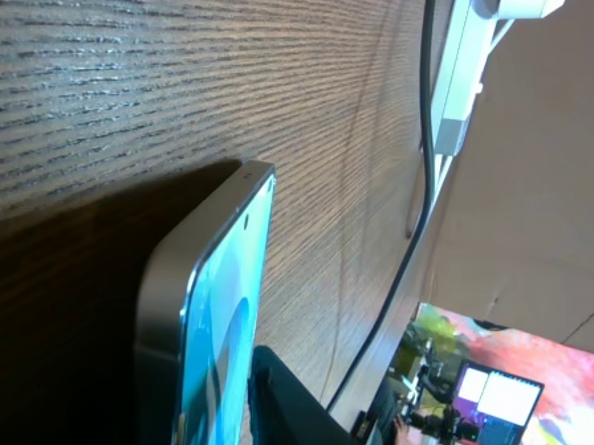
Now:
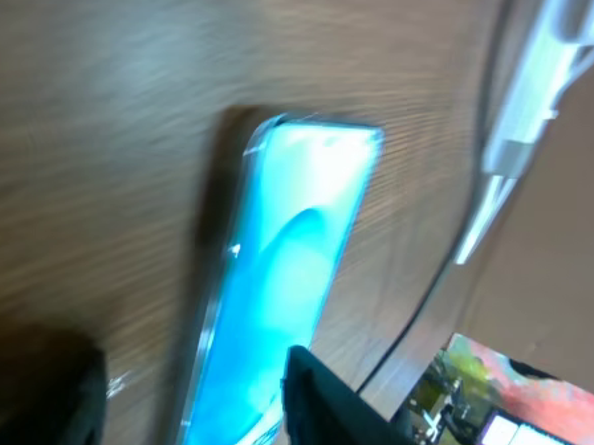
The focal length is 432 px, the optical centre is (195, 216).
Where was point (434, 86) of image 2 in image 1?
[366, 82]
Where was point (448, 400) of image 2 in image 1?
[423, 362]
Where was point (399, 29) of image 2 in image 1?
[319, 32]
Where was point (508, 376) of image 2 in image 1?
[473, 330]
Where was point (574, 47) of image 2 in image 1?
[494, 21]
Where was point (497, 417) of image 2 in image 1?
[469, 369]
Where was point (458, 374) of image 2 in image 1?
[428, 335]
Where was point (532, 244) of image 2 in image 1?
[480, 208]
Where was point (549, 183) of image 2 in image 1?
[488, 147]
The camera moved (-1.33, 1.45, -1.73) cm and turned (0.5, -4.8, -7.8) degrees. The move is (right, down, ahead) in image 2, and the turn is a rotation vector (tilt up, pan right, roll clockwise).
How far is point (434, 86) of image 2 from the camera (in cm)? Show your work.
Match in image 1: (366, 82)
Lens distortion: small
Corrected for the turn = (366, 82) rotated by (-0.5, 4.8, 7.8) degrees = (426, 109)
Parallax in y = 109 − 86 = 23 px
Pixels from centre = 109 − 216 = -107 px
Depth = (focal length × move down − pixels from centre × move ahead) ÷ parallax = (432 × 1.45 − (-107) × (-1.73)) ÷ 23 = (626.4 − 185.11) ÷ 23 = 441.29 ÷ 23 = 19.2 cm
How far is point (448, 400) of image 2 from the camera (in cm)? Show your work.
Match in image 1: (423, 362)
Lens distortion: small
Corrected for the turn = (423, 362) rotated by (-0.5, 4.8, 7.8) degrees = (448, 407)
Parallax in y = 407 − 400 = 7 px, too small to triangulate
Depth by eye ≈ 195.4 cm
